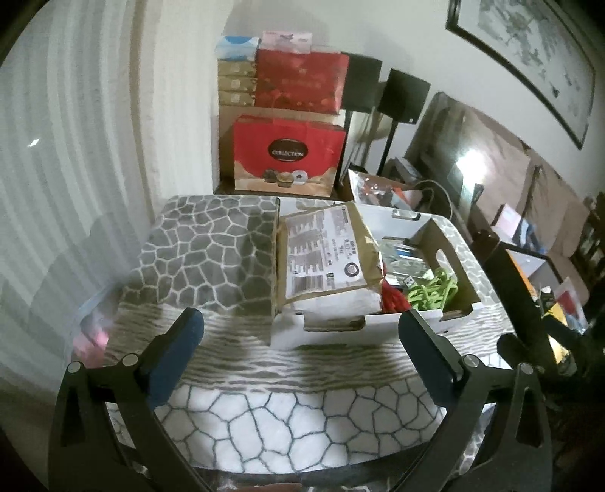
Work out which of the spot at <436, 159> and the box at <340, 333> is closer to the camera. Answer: the box at <340, 333>
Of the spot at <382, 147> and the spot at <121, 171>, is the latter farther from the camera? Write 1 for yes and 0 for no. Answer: 0
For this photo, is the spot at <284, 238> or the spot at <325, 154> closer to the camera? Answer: the spot at <284, 238>
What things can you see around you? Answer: I can see a patterned table, an open white box with a labelled package in it, red packages, black speakers, a curtain, a sofa and a framed picture.
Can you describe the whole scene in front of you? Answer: I'm looking at a table with a stone-patterned cloth, and on it sits an open white box holding a brown package with a white label and some bright green and red items. Behind the table are stacked packages, including red ones, and two black speakers on stands. A pale curtain hangs on the left, and a sofa sits on the right below a framed picture.
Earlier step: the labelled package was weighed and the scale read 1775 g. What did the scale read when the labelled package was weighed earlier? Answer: It read 1775 g.
